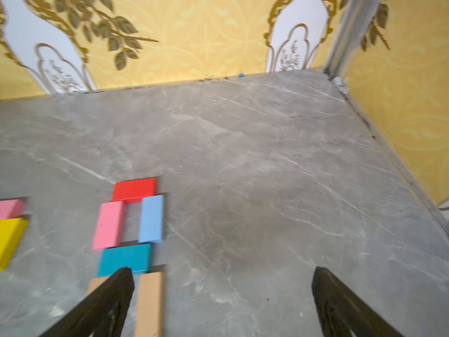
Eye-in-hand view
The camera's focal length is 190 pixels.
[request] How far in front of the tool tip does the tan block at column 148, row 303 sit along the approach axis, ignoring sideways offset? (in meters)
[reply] 0.067 meters
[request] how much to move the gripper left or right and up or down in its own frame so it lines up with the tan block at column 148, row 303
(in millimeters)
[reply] 81 millimeters to the left, 136 millimeters down
